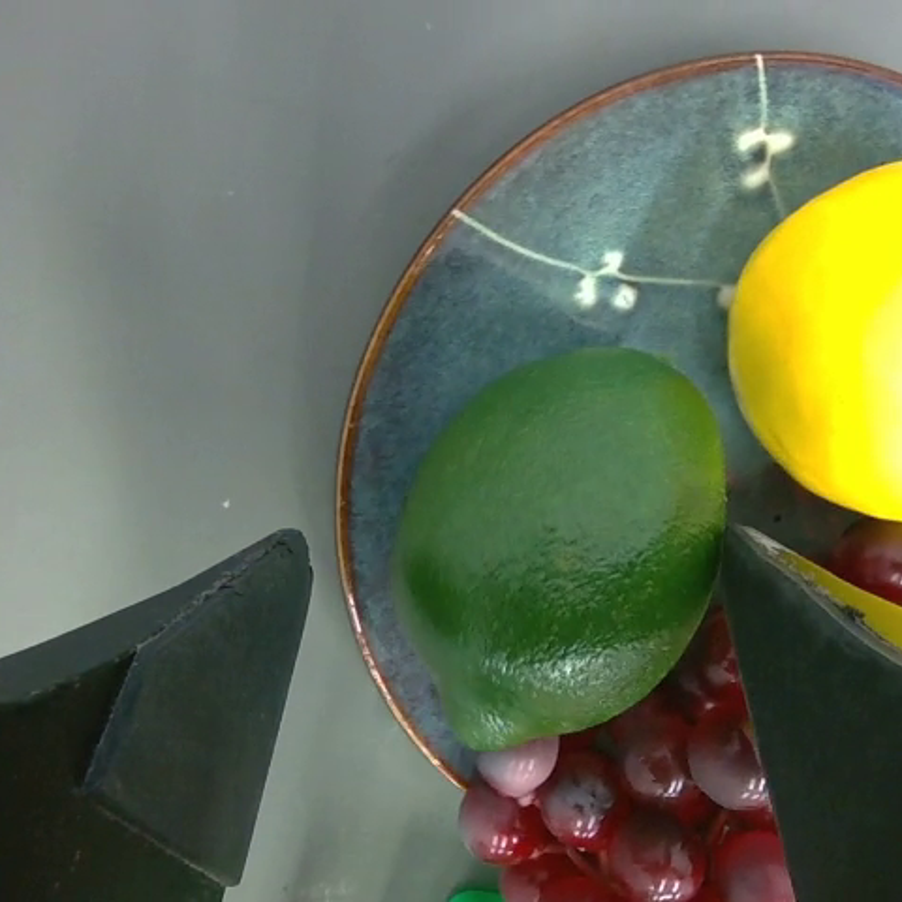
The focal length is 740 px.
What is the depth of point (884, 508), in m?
0.153
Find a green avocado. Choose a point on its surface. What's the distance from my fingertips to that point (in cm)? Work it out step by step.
Where the fingertips would meet: at (512, 546), depth ~ 14.9 cm
Green avocado: at (562, 525), depth ~ 13.3 cm
Ahead = object depth - fingertip depth = 13.3 - 14.9 = -1.6 cm
Right of the fingertips ~ 0.9 cm
Down from the fingertips ~ -0.6 cm
Straight-line distance = sqrt(ahead**2 + right**2 + down**2) = sqrt((-1.6)**2 + 0.9**2 + (-0.6)**2) = 1.9 cm
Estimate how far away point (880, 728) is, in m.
0.084
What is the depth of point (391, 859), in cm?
22.0
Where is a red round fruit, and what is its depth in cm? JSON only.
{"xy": [880, 555], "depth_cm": 16.4}
